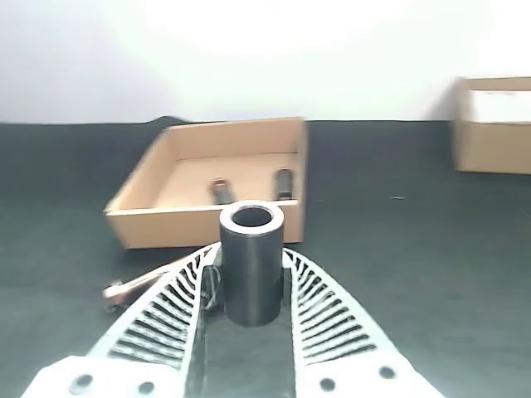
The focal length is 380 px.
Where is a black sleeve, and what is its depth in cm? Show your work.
Location: (250, 269)
Opposite edges: (251, 200), (251, 326)
Size in the image = 326 − 200 = 126 px
True size ≈ 4.2 cm
Distance from the camera = focal length × true size ÷ size in the image = 380 × 4.2 ÷ 126 = 12.7 cm
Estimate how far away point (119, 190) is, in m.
0.425
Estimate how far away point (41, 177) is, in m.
0.476
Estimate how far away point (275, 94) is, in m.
0.486
